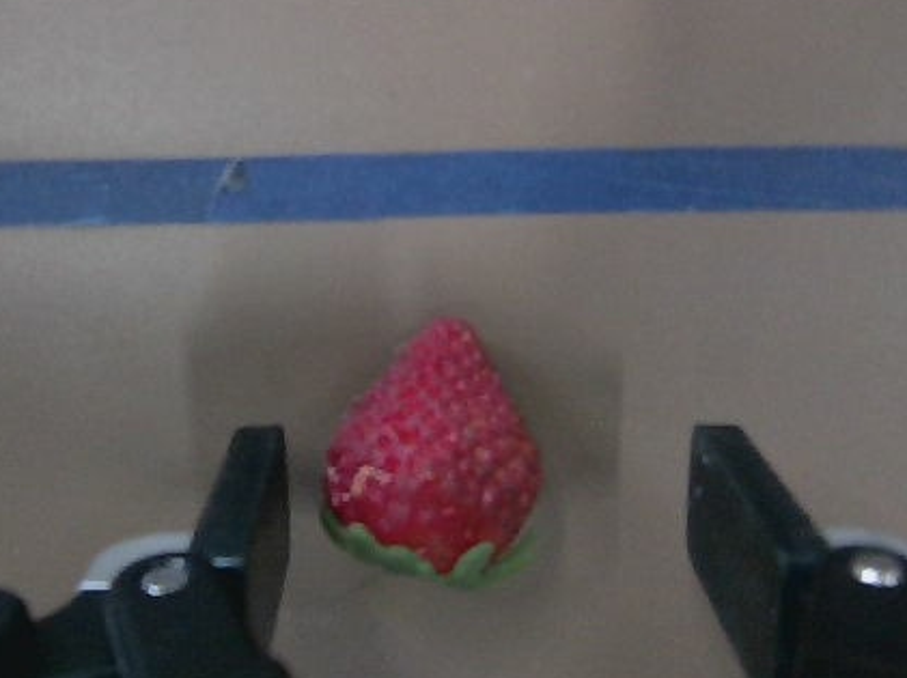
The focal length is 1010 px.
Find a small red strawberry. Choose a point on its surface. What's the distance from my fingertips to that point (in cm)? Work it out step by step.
Where the fingertips would meet: at (488, 483), depth ≈ 15.9 cm
Small red strawberry: at (434, 468), depth ≈ 13.1 cm
Ahead = object depth - fingertip depth = 13.1 - 15.9 = -2.8 cm
Right of the fingertips ≈ -0.9 cm
Down from the fingertips ≈ -0.9 cm
Straight-line distance = √(ahead² + right² + down²) = √((-2.8)² + (-0.9)² + (-0.9)²) = 3.1 cm
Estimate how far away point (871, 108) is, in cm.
14.9
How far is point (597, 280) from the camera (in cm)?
15.4
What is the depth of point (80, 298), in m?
0.151
